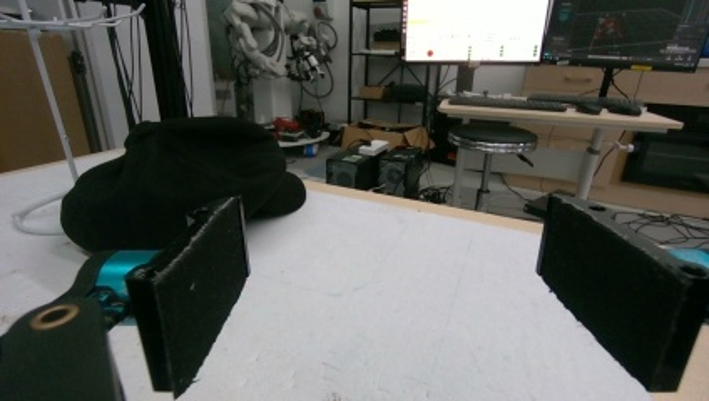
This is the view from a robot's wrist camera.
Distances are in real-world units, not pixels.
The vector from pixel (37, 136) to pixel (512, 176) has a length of 8.9 feet.
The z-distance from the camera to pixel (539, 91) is 7.3 feet.
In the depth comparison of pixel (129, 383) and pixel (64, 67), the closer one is pixel (129, 383).
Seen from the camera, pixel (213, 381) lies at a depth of 0.7 feet.
